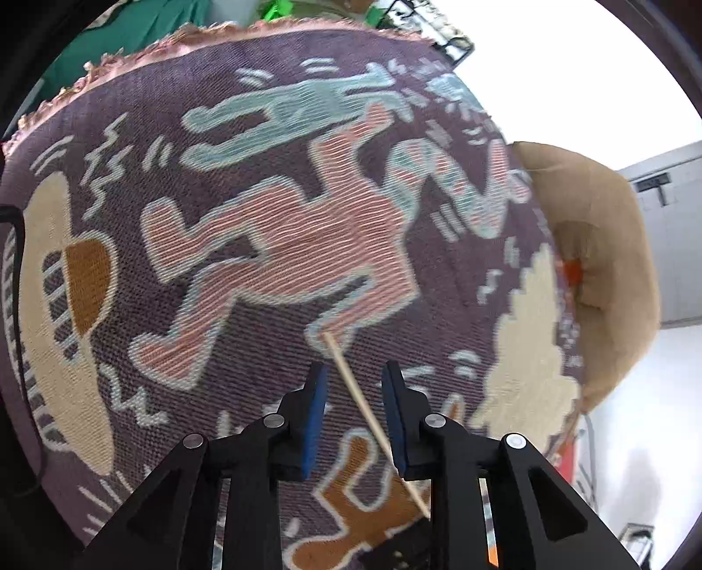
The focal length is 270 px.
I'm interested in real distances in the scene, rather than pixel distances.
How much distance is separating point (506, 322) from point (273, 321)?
0.719 ft

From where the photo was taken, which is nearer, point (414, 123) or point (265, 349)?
point (265, 349)

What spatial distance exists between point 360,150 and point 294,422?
19.9 centimetres

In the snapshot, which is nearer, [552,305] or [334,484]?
[334,484]

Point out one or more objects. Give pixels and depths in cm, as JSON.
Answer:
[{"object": "wooden chopstick", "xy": [373, 421], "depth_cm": 17.5}, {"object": "patterned blanket", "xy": [263, 263], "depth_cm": 15.7}]

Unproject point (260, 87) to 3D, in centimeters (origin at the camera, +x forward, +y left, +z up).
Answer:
(16.4, 8.0, 18.1)

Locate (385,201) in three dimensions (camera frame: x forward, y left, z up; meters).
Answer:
(0.197, -0.023, 0.077)

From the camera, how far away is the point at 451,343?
0.210 metres

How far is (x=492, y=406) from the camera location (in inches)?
8.88

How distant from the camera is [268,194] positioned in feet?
0.530

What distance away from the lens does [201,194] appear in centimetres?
14.4

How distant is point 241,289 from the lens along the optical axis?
0.151 metres

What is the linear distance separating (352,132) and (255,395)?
0.689 feet

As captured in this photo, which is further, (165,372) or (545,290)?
(545,290)

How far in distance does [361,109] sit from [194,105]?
0.477ft

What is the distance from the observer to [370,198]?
19.2 centimetres

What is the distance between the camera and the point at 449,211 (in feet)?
0.739

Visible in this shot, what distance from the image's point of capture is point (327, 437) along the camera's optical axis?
162 mm
